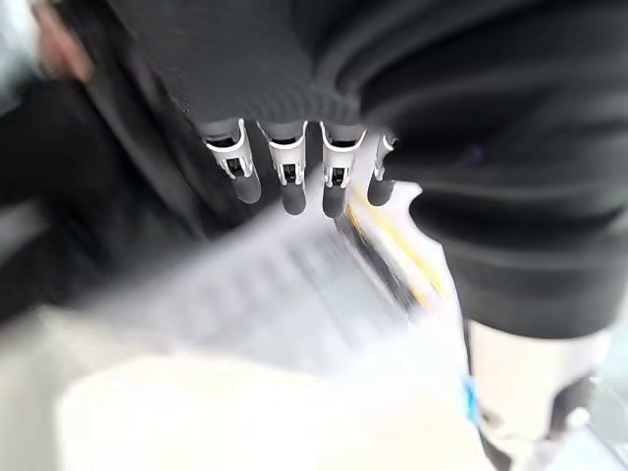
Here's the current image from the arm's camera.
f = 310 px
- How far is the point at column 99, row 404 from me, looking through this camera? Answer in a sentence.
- The point at column 99, row 404 has a depth from the camera of 153 mm.
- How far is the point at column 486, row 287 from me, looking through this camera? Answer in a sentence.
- The point at column 486, row 287 has a depth from the camera of 74 mm.
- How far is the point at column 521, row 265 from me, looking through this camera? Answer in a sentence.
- The point at column 521, row 265 has a depth from the camera of 62 mm.
